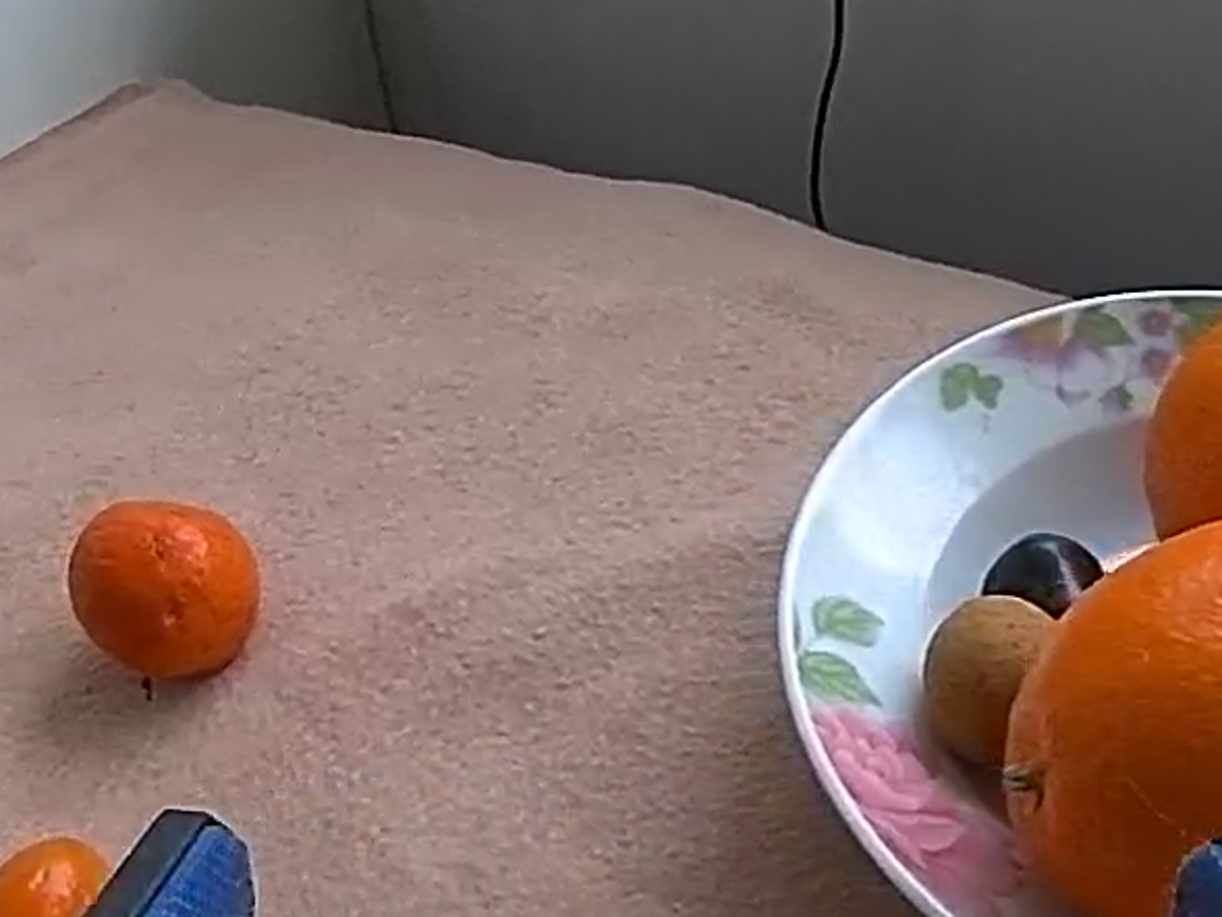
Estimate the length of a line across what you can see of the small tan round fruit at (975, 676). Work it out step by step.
Physical size ≈ 2.6 cm
Opposite edges: (947, 749), (1007, 596)
Size in pixels = √((1007 - 947)² + (749 - 596)²) = 164 px
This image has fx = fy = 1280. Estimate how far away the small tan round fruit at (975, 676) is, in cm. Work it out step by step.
Depth = focal length × physical size / size in pixels = 1280 × 2.6 / 164 = 20.3 cm
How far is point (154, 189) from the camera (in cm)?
41.8
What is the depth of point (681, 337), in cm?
32.2
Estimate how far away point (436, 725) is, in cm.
23.8
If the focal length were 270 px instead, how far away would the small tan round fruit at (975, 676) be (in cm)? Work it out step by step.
Depth = focal length × physical size / size in pixels = 270 × 2.6 / 164 = 4.3 cm
